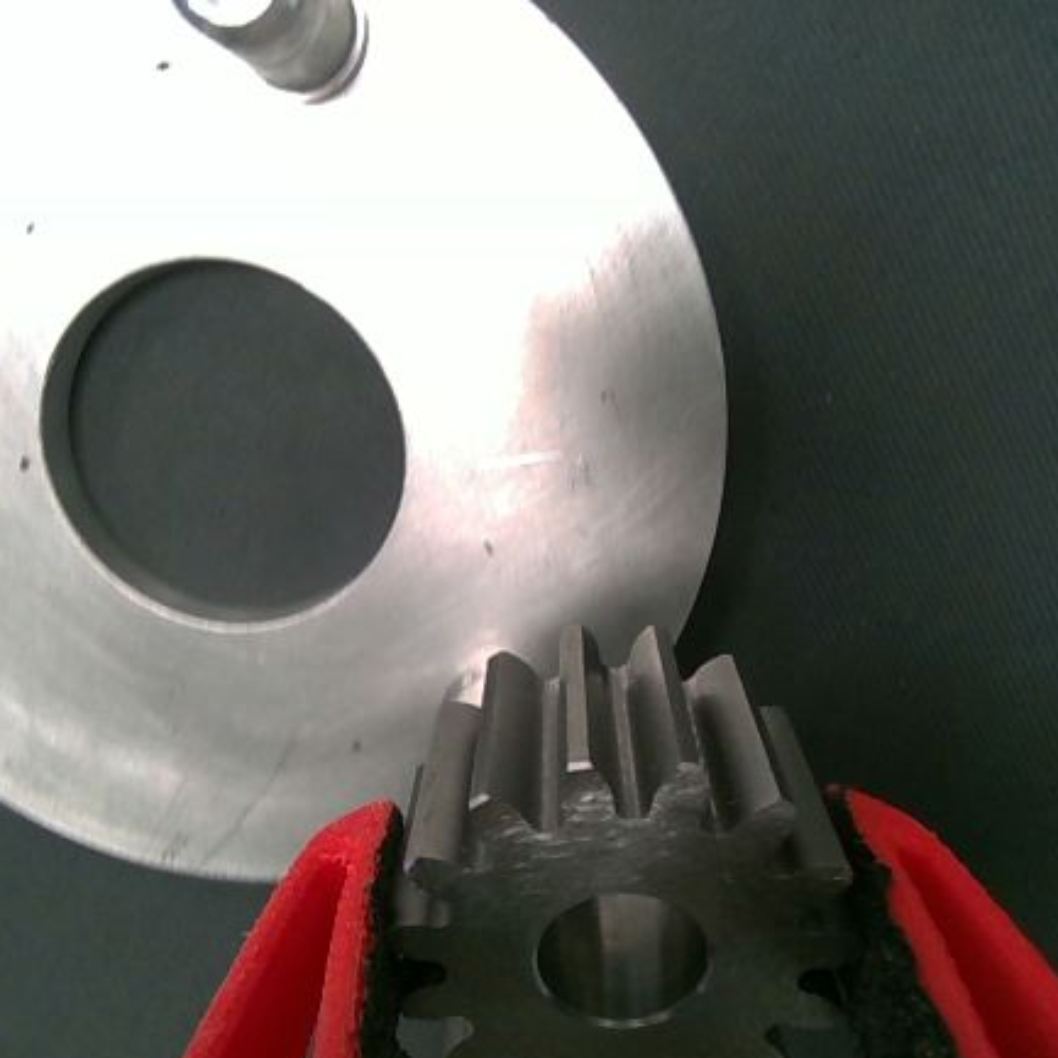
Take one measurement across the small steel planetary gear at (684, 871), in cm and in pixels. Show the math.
Physical span: about 3.7 cm
Edges: (406, 871), (849, 871)
Span in pixels = 849 - 406 = 443 px
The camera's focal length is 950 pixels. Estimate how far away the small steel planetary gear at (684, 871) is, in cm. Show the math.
Depth = focal length * physical span / span in pixels = 950 * 3.7 / 443 = 7.9 cm
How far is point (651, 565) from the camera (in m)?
0.124
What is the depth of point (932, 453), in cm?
12.5
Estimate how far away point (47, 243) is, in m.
0.114
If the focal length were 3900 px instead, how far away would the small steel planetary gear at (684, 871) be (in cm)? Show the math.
Depth = focal length * physical span / span in pixels = 3900 * 3.7 / 443 = 32.6 cm
